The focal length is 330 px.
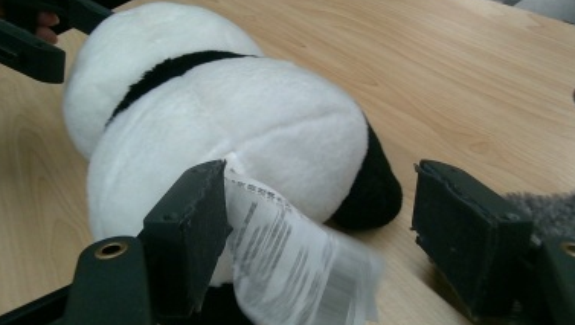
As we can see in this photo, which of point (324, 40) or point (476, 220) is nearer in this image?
point (476, 220)

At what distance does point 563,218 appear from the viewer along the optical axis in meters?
0.16

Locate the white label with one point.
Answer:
(299, 261)

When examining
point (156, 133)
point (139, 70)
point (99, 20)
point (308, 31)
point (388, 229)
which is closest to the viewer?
point (156, 133)

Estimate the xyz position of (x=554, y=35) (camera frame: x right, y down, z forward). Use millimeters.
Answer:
(253, -120, 307)

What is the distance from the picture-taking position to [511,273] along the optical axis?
6.7 centimetres

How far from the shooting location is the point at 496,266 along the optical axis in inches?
2.64

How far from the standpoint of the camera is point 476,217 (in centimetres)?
7.1

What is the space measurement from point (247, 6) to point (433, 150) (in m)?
0.31

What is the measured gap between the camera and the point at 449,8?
1.179ft

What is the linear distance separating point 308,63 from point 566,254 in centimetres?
30.5

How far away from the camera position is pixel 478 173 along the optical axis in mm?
232

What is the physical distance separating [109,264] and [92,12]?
0.25 metres

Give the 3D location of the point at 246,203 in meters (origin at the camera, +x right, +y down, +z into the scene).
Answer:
(-0.013, 0.013, 0.108)

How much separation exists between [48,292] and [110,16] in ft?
0.65

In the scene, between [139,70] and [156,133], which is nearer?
[156,133]

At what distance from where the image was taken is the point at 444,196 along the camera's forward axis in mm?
83

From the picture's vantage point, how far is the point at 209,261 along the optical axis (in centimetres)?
8.4
